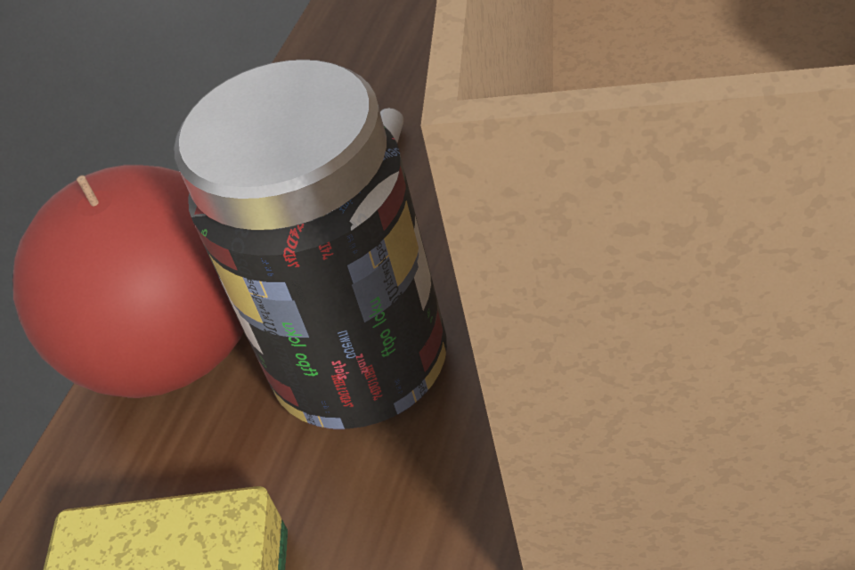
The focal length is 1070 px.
What's the length of the vector from the jar located at (315,240) to the spot at (805,544)?
A: 90 millimeters B: 140 millimeters
-> B
I need to know: is the spot at (250,213) nearer the camera than the spot at (136,276) is?
A: Yes B: No
-> A
Please tell me the depth of the jar located at (315,240) as seen from the camera.
A: 274 millimeters B: 92 millimeters C: 158 millimeters D: 473 millimeters
-> A
Distance of the spot at (91,115) from the lens?
A: 900 millimeters B: 1363 millimeters C: 2064 millimeters D: 595 millimeters
-> C
How far does the spot at (250,213) sit from the spot at (91,115)?
A: 1922 millimeters B: 7331 millimeters C: 14319 millimeters D: 3754 millimeters
-> A
I'm trying to figure out if the spot at (805,544) or the spot at (17,552) is closer to the camera. Which?
A: the spot at (17,552) B: the spot at (805,544)
-> B
Could you estimate how far the spot at (262,362) is from the camera?
A: 668 millimeters B: 326 millimeters C: 159 millimeters D: 78 millimeters
-> B
